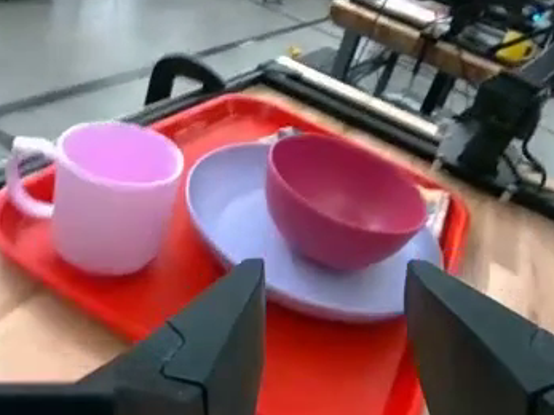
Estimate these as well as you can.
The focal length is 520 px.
Am I right that the bowl is wider than 200 millimeters? (yes/no) No.
